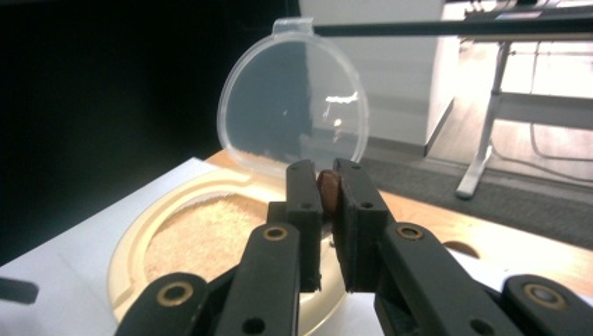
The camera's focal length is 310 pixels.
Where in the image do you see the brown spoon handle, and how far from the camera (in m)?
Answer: (x=327, y=191), 0.10 metres
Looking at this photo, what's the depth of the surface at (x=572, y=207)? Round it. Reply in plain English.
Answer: The depth is 1.28 metres.
